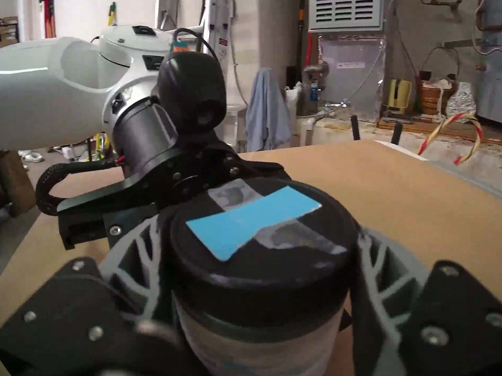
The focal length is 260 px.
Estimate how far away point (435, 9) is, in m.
1.494
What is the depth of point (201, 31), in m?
1.150
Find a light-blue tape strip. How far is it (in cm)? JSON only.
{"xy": [223, 232], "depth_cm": 9.0}
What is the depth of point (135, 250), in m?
0.083
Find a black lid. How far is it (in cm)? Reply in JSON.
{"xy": [265, 286], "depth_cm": 6.9}
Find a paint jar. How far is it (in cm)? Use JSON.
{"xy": [260, 312], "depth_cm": 7.1}
